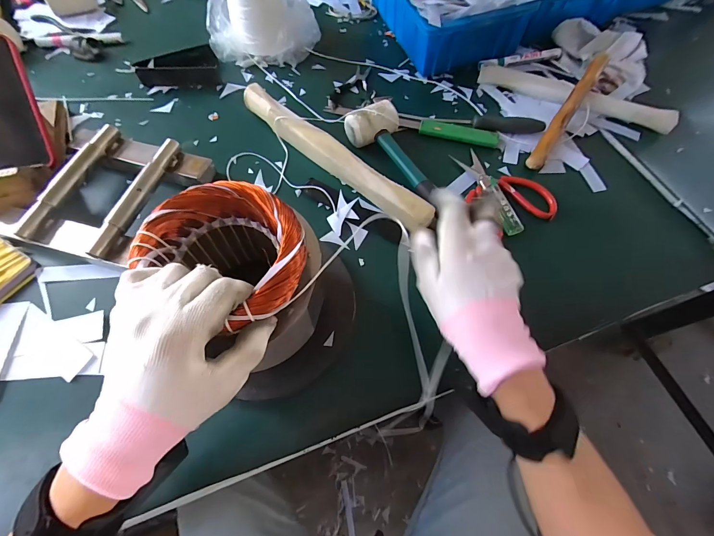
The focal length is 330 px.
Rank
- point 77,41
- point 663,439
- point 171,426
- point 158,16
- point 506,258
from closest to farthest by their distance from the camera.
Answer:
1. point 171,426
2. point 506,258
3. point 77,41
4. point 158,16
5. point 663,439

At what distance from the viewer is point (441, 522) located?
458 millimetres

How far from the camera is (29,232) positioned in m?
0.373

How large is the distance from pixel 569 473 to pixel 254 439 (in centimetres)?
26.9

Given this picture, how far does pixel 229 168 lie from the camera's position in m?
0.470

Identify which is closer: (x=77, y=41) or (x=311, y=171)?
(x=311, y=171)

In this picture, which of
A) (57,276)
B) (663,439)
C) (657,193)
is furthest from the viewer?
(663,439)

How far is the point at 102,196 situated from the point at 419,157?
44.7cm

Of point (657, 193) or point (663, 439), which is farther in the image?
point (663, 439)

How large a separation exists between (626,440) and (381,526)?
0.791 meters

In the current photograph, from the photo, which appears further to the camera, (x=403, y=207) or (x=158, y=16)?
(x=158, y=16)

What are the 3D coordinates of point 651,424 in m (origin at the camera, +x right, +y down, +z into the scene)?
(0.888, 0.471, 0.998)

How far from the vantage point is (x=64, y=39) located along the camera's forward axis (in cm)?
56.3

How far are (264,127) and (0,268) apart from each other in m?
0.364

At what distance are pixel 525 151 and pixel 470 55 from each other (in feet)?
0.652

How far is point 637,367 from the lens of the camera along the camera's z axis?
0.959m

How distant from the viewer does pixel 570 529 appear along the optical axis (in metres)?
0.243

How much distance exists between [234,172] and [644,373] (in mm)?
1190

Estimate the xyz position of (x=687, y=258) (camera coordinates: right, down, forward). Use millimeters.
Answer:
(397, -11, 397)

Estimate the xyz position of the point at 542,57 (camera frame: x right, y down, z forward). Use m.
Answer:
(0.309, -0.351, 0.552)

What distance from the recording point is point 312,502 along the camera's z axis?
894 millimetres

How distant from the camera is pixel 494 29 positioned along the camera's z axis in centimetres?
50.6

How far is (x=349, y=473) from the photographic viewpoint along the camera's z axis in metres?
0.925
